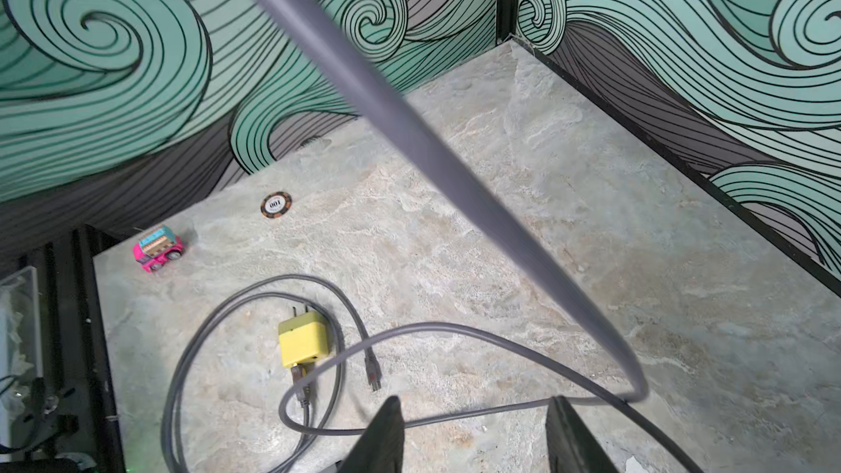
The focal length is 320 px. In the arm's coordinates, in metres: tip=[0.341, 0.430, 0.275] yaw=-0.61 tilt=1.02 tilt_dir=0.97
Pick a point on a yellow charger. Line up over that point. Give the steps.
Yellow charger: pixel (302, 341)
Where the gripper would land: (469, 438)
Gap right in the picture ≈ -0.176 m
Gap up in the picture ≈ 0.079 m
Picture right, in the arm's axes = (cos(yaw), sin(yaw)) = (cos(-0.61), sin(-0.61)) = (0.820, -0.573)
Picture up, in the arm's axes = (-sin(yaw), cos(yaw)) = (0.573, 0.820)
Move = gap right × picture right + gap up × picture up = -0.176 × (0.820, -0.573) + 0.079 × (0.573, 0.820) = (-0.099, 0.166) m
New position = tip + move = (0.341, 0.430) + (-0.099, 0.166) = (0.242, 0.596) m
Length of the move = √((-0.099)² + 0.166²) = 0.193 m
Already lined up (within 0.02 m)? 0.193 ≥ 0.02, so no
